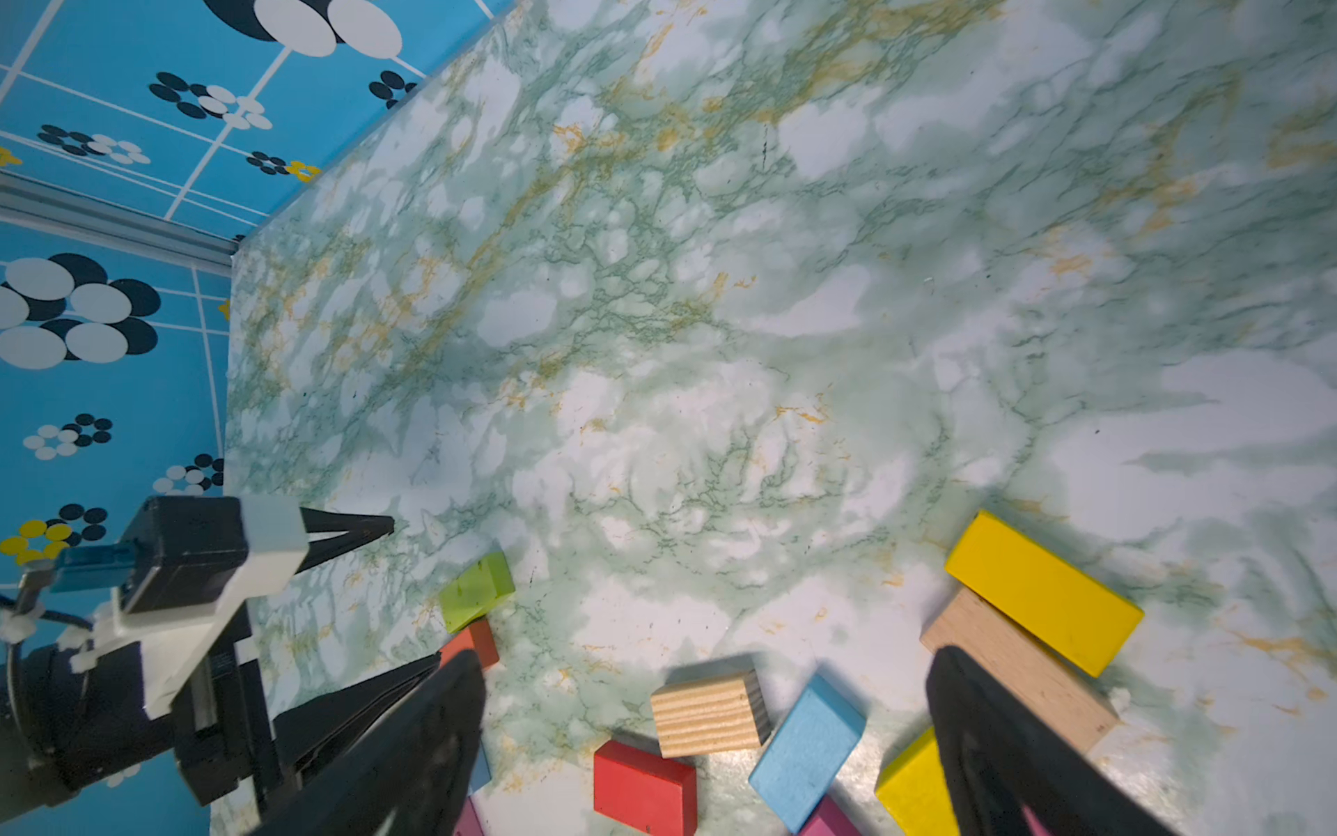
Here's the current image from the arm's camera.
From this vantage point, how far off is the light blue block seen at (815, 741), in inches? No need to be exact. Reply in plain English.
The light blue block seen at (815, 741) sits 8 in from the camera.
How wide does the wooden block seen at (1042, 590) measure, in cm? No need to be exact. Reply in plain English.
The estimated width of the wooden block seen at (1042, 590) is 3 cm.
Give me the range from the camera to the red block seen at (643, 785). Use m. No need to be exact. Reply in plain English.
The red block seen at (643, 785) is at a depth of 0.24 m.
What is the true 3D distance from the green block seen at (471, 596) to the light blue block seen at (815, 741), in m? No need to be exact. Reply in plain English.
The actual distance between the green block seen at (471, 596) and the light blue block seen at (815, 741) is close to 0.23 m.
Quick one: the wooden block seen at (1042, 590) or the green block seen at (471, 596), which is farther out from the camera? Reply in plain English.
Of the two, the green block seen at (471, 596) and the wooden block seen at (1042, 590), the farther is the green block.
